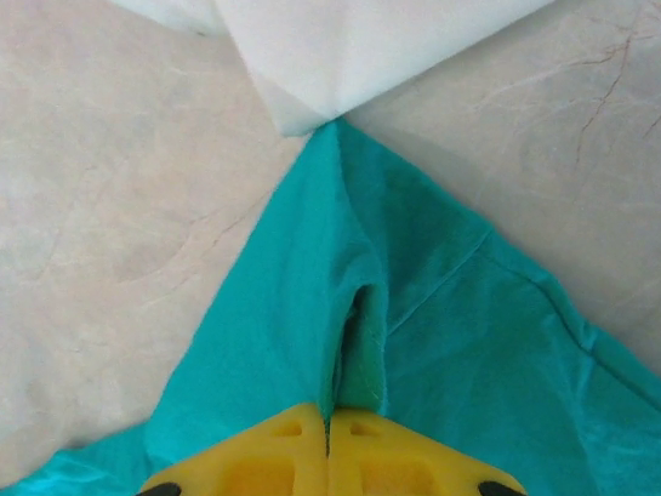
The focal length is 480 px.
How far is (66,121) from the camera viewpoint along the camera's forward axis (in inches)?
7.15

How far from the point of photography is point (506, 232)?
115 mm

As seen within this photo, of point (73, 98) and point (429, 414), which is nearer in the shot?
point (429, 414)

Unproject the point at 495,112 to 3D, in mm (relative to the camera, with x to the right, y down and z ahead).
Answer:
(38, -31, 110)

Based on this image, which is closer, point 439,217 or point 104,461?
point 439,217

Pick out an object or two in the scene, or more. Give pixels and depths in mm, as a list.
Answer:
- white t-shirt [349,20]: 99 mm

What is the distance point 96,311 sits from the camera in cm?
20.3

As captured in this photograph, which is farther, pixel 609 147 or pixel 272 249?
pixel 272 249

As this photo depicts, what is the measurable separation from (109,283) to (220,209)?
0.235 ft

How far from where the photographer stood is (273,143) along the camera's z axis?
0.14 meters

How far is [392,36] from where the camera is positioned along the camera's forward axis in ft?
0.33

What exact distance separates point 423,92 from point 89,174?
0.14 meters

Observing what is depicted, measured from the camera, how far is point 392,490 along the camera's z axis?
72 mm

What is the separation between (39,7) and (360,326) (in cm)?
17.3

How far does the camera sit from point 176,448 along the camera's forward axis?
0.18m

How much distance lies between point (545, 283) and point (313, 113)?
6.8cm

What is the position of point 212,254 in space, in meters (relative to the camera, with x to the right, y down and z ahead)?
(-0.040, 0.002, 0.162)

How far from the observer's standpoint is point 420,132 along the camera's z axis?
119mm
